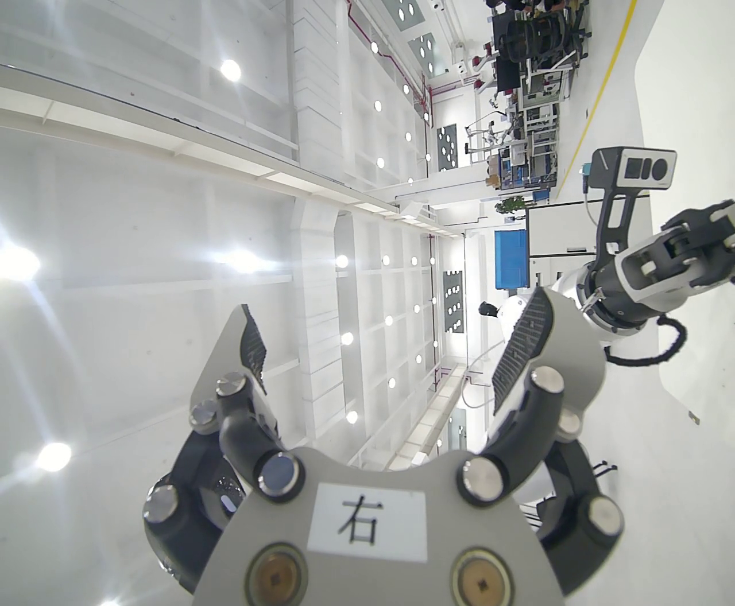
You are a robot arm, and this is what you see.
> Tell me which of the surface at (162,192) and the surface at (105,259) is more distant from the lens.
The surface at (162,192)
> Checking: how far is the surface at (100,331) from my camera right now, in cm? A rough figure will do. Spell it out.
Two hundred sixteen centimetres
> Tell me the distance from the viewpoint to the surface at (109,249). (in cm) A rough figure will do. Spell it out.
Two hundred twenty centimetres
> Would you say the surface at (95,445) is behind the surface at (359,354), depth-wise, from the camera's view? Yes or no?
No
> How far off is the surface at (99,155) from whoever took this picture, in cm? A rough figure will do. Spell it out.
Two hundred ten centimetres
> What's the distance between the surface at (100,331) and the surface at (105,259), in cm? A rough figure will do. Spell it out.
Sixty-two centimetres
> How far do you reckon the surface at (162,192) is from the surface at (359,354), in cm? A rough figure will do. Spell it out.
Three hundred seventy-eight centimetres
